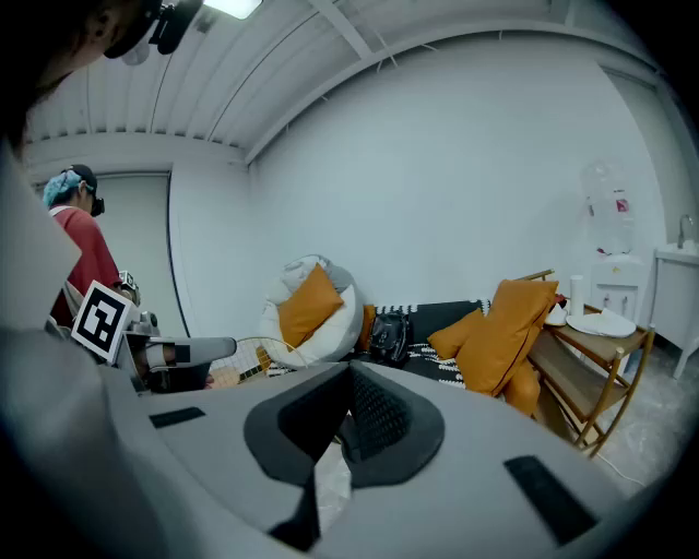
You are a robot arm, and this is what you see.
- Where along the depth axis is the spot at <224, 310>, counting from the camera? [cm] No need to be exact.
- Approx. 144 cm.
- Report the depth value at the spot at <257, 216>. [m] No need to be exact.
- Approx. 1.86 m.
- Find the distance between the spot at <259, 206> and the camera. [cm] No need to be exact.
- Approx. 182 cm.
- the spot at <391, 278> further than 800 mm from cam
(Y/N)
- Y.
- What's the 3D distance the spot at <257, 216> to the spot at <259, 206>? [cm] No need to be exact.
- Approx. 13 cm.
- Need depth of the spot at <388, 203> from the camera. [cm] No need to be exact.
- Approx. 109 cm.
